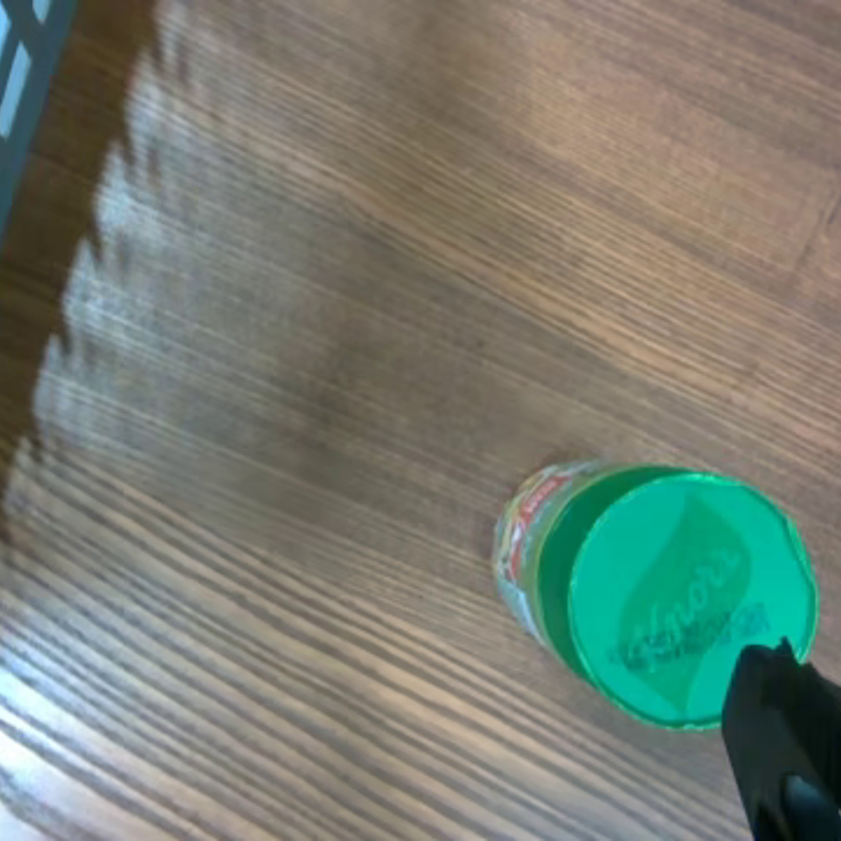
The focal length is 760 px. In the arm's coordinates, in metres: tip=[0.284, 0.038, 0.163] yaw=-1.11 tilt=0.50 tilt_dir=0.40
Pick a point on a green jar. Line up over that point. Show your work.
Green jar: at (652, 564)
Spot straight below the gripper: (329, 540)
Gap right in the image ≈ 0.081 m
Gap up in the image ≈ 0.003 m
Image right, in the arm's axes = (cos(yaw), sin(yaw)) = (cos(-1.11), sin(-1.11)) = (0.445, -0.896)
Image up, in the arm's axes = (-sin(yaw), cos(yaw)) = (0.896, 0.445)
Move = gap right × image right + gap up × image up = 0.081 × (0.445, -0.896) + 0.003 × (0.896, 0.445) = (0.039, -0.071) m
Goal = tip + move = (0.284, 0.038) + (0.039, -0.071) = (0.323, -0.033) m
Distance to move = √(0.039² + (-0.071)²) = 0.081 m
Lined up already (within 0.02 m)? 0.081 ≥ 0.02, so no
